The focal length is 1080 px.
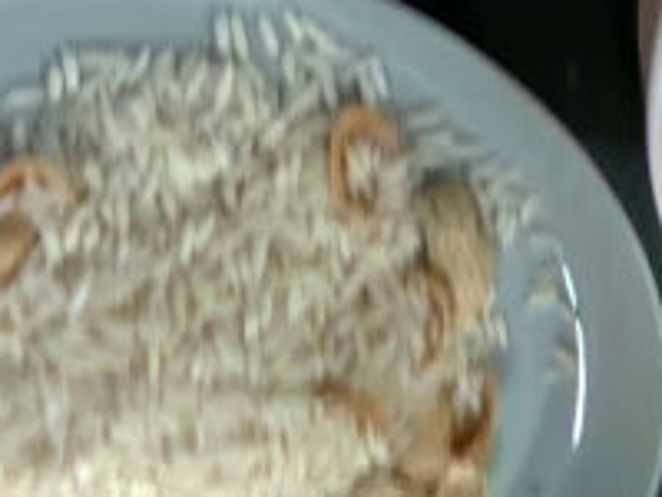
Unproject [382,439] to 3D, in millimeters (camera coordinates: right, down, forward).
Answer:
(9, 33, 191)

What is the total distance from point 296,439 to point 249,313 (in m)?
0.02

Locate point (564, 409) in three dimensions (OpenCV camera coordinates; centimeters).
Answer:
(4.5, 3.1, 20.5)

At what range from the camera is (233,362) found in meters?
0.18

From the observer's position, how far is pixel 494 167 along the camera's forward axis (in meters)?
0.18

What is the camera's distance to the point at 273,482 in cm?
19.2

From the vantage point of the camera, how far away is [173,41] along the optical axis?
6.66 inches

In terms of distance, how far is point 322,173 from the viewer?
176mm

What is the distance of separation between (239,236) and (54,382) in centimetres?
3.5

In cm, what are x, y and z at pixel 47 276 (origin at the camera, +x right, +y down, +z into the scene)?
(-4.1, 0.4, 17.5)

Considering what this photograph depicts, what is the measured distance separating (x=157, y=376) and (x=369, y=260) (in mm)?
37

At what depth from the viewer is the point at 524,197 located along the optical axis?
18.3 centimetres

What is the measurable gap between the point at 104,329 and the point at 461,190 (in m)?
0.06

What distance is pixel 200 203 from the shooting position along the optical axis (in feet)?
0.58

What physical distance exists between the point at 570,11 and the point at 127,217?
0.08 meters

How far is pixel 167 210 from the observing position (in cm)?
17.6

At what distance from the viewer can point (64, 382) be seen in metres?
0.18
